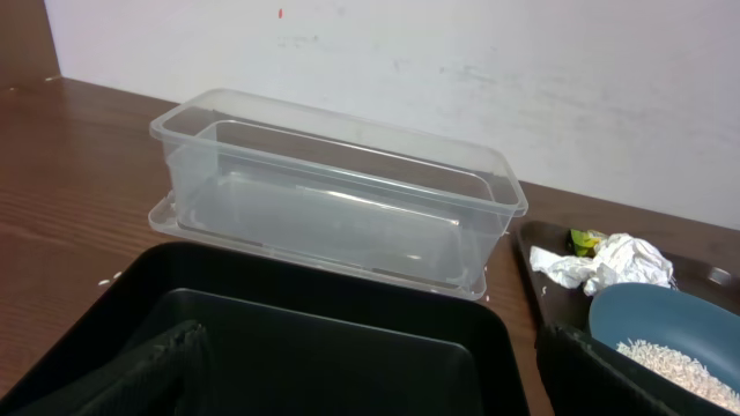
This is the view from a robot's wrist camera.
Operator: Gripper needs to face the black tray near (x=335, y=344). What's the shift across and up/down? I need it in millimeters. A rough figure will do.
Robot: 27 millimetres to the left, then 142 millimetres down
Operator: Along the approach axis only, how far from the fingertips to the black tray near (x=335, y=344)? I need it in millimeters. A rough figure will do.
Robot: 136 millimetres
